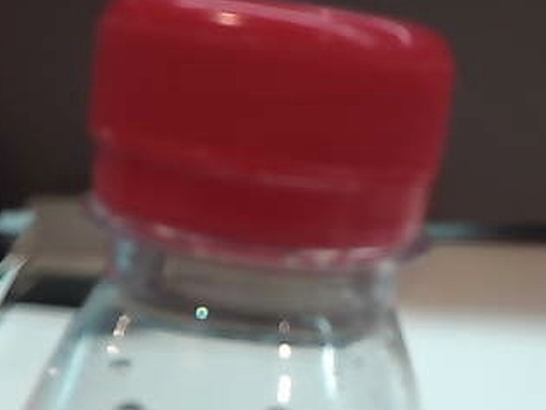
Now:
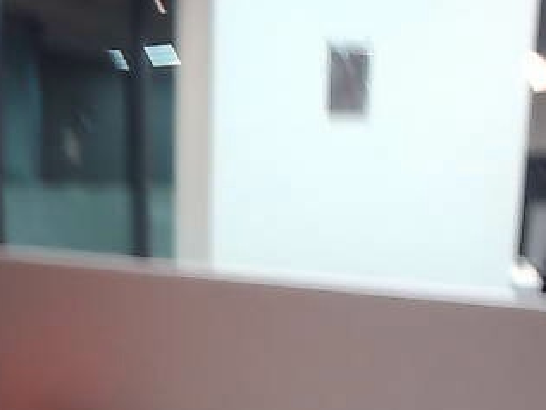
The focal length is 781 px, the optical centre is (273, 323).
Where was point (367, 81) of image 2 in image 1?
out of view
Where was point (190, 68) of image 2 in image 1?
out of view
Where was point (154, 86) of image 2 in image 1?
out of view
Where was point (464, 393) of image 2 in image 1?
out of view
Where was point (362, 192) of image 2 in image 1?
out of view
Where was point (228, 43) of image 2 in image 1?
out of view
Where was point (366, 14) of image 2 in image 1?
out of view
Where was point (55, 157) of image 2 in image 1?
out of view
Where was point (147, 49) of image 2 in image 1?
out of view
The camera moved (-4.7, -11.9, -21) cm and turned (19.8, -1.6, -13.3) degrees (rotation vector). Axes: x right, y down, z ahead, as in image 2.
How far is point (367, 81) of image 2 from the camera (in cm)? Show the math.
In image 1: out of view, so can't triangulate
Depth ≈ 203.6 cm
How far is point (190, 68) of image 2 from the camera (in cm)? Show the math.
In image 1: out of view, so can't triangulate
Depth ≈ 213.5 cm
